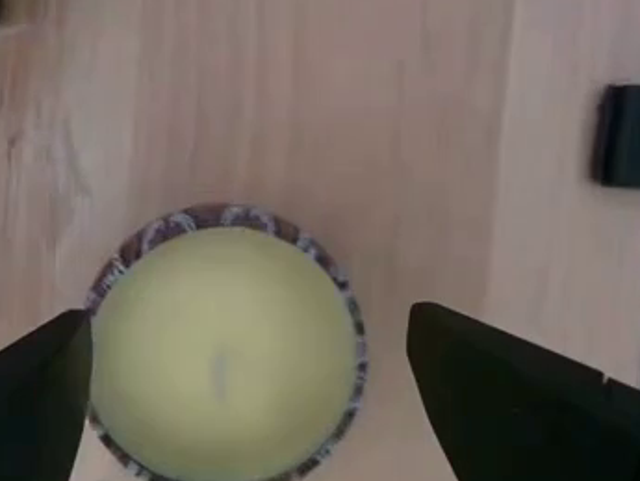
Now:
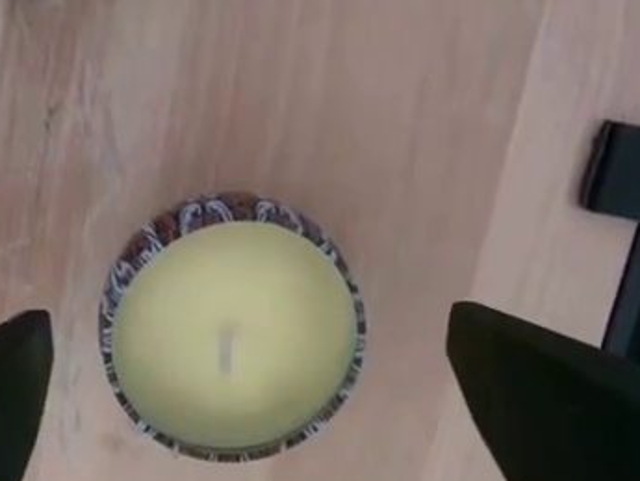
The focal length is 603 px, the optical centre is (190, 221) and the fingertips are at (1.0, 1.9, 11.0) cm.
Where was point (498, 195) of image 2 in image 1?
[499, 179]
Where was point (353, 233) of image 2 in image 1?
[343, 233]
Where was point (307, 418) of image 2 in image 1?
[317, 443]
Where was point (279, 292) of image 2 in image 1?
[263, 299]
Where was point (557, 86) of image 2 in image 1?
[545, 54]
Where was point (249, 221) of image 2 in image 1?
[214, 228]
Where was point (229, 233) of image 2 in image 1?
[194, 243]
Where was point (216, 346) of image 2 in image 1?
[206, 368]
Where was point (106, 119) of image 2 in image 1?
[68, 143]
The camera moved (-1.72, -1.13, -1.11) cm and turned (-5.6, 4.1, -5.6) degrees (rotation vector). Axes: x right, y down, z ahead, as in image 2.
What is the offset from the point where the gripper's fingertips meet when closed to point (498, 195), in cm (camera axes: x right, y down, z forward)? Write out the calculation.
In image 1: (499, 179)
Lens distortion: small
With the camera's turn undone = (499, 179) rotated by (5.6, -4.1, 5.6) degrees = (454, 149)
Disparity in y = 149 - 195 = -46 px
Pixels from centre = 149 - 221 = -72 px
Depth = (focal length × move down - pixels from centre × move ahead) / disparity = (603 × (-1.13) - (-72) × (-1.11)) / (-46) = (-681.39 - 79.92) / (-46) = -761.31 / (-46) = 16.6 cm
Right of the camera = (x - centre x) × depth / focal length = (498 - 190) × 16.6 / 603 = 8.5 cm
Down from the camera = (y - centre y) × depth / focal length = (195 - 221) × 16.6 / 603 = -0.7 cm
Offset = (right, down, depth) - fingertips = (8.5, -0.7, 16.6) - (1.0, 1.9, 11.0) = (7.5, -2.6, 5.6) cm
Would closing now pinch that exact spot? no
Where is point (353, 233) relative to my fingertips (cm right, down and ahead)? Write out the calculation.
In image 1: (343, 233)
Lens distortion: small
With the camera's turn undone = (343, 233) rotated by (5.6, -4.1, 5.6) degrees = (299, 187)
Disparity in x = 299 - 353 = -54 px
Pixels from centre = 299 - 190 = 109 px
Depth = (focal length × move right - pixels from centre × move ahead) / disparity = (603 × (-1.72) - 109 × (-1.11)) / (-54) = (-1037.16 - (-120.99)) / (-54) = -916.17 / (-54) = 17.0 cm
Right of the camera = (x - centre x) × depth / focal length = (353 - 190) × 17.0 / 603 = 4.6 cm
Down from the camera = (y - centre y) × depth / focal length = (233 - 221) × 17.0 / 603 = 0.3 cm
Offset = (right, down, depth) - fingertips = (4.6, 0.3, 17.0) - (1.0, 1.9, 11.0) = (3.6, -1.6, 6.0) cm
Would closing now pinch that exact spot? no
